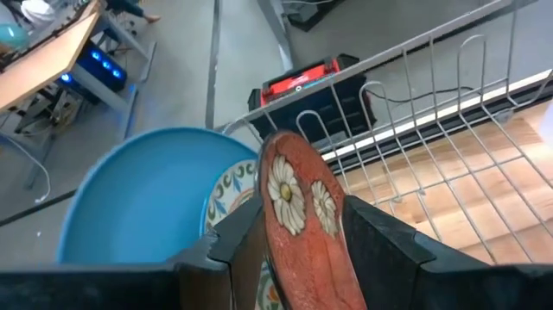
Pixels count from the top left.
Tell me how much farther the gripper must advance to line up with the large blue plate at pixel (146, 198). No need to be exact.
0.09m
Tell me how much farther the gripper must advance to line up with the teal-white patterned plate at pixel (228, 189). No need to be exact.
0.13m
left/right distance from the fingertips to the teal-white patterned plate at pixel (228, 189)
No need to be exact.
0.05m left
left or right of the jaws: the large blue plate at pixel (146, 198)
left
